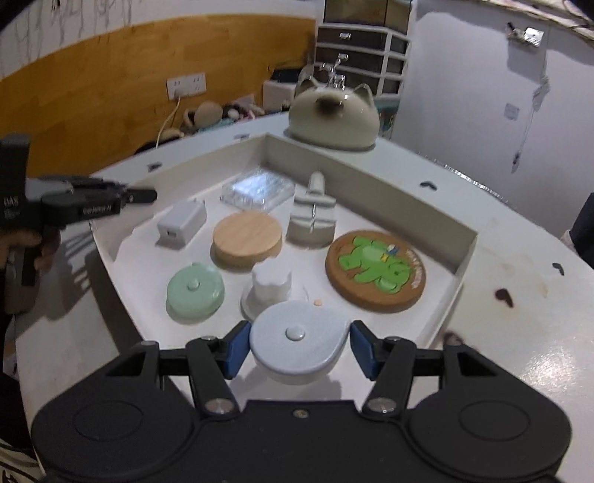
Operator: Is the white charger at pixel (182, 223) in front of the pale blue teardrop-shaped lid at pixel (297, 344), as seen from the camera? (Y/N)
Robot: N
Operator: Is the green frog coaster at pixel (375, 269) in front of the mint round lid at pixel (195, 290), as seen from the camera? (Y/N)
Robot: N
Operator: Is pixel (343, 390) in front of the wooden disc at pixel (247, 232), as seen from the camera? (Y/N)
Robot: Y
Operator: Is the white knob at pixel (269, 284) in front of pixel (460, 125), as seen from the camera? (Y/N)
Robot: Y
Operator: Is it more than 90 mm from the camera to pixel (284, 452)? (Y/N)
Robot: N
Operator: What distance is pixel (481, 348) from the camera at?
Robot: approx. 20.4 cm
